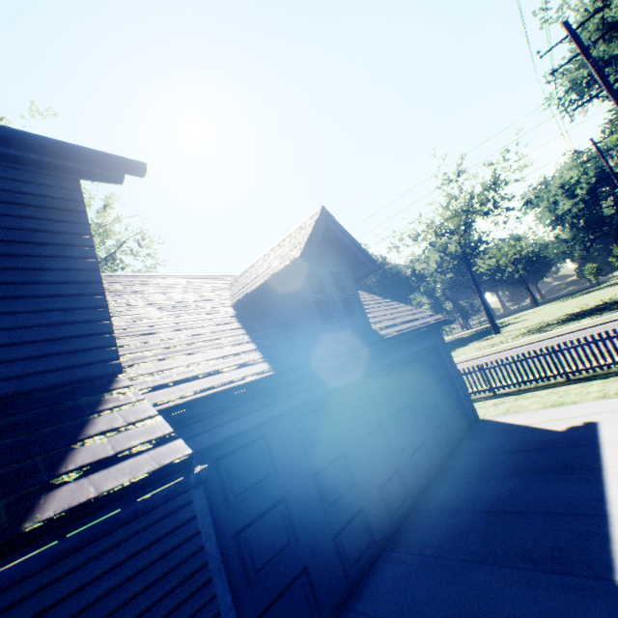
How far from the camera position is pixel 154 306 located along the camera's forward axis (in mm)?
6891

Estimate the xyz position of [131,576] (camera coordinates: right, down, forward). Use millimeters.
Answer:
(-1726, 2610, 3010)

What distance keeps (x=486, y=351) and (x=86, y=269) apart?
91.5ft

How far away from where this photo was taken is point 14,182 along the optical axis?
11.9 ft

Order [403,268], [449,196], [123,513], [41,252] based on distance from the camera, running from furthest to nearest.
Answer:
[403,268]
[449,196]
[41,252]
[123,513]

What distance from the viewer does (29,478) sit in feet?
7.09

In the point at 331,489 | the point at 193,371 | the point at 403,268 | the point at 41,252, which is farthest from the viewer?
the point at 403,268

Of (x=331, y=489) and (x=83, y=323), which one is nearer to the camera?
(x=83, y=323)

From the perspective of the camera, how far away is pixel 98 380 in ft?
11.2

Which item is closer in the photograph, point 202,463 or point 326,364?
point 202,463

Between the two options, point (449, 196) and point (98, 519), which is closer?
point (98, 519)

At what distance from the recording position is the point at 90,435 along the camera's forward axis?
8.66ft

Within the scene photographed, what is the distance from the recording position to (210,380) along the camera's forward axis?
428 centimetres

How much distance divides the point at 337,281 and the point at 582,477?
6.20 m

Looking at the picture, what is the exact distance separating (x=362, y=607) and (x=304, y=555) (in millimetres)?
1074

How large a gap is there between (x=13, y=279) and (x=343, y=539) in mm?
5639

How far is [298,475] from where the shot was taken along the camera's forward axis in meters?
4.79

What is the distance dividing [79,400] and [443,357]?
389 inches

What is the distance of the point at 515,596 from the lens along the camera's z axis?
3682mm

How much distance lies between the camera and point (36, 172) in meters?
3.83

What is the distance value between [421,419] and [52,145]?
28.5ft

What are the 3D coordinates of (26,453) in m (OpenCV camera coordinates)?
(-2.15, 1.10, 2.35)

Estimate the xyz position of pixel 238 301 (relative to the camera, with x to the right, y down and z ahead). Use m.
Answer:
(-1.67, -0.17, 7.37)
